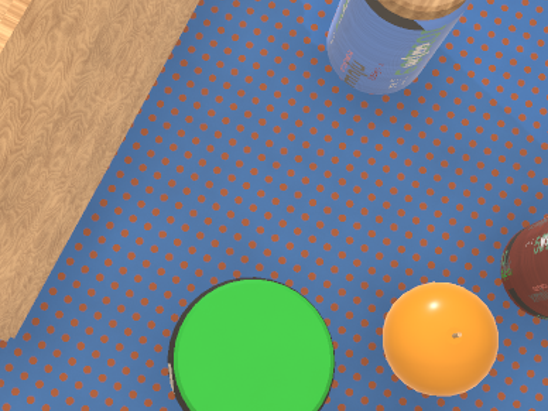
Looking at the spot at (x=23, y=106) and the spot at (x=150, y=57), what sits nearer the lens is the spot at (x=23, y=106).
Between the spot at (x=305, y=331) and the spot at (x=228, y=60), the one that lies farther from the camera is the spot at (x=228, y=60).
Seen from the camera, the spot at (x=38, y=171) lies at a depth of 42.3 centimetres.
Seen from the camera, the spot at (x=389, y=332) lies at a depth of 52.6 centimetres.
